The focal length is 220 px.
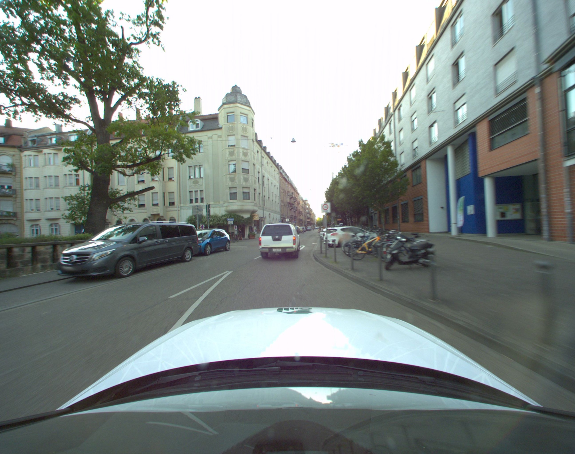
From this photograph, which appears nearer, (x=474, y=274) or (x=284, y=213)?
(x=474, y=274)

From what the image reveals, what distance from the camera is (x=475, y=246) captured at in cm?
1007

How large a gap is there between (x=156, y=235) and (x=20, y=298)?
3.95 m

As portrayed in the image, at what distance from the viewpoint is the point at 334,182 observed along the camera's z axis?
45.7 metres

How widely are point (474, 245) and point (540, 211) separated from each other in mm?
2802

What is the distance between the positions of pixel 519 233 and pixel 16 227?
2504 inches

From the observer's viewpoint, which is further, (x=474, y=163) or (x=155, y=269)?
(x=474, y=163)

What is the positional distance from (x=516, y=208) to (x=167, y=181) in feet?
123

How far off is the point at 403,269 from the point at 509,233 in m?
12.8

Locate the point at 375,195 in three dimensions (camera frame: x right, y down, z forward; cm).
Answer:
(918, -323, 2362)

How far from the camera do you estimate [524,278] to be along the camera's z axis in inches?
185

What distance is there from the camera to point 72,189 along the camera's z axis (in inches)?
1324

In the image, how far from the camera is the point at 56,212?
112 feet

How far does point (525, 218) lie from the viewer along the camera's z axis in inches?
528

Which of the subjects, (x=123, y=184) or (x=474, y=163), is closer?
(x=474, y=163)

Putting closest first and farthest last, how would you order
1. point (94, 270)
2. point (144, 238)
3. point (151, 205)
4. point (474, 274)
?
point (474, 274) → point (94, 270) → point (144, 238) → point (151, 205)

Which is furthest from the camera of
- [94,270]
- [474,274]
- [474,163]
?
[474,163]

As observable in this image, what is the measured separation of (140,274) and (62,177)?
42.2m

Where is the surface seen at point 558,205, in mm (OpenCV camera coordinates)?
(10962, -825, 8841)

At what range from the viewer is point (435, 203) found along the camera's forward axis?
64.9 feet

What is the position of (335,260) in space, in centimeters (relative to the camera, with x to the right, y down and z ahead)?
(175, 138, 861)

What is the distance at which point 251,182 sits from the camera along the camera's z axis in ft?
99.7

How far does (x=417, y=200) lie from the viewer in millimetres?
22159
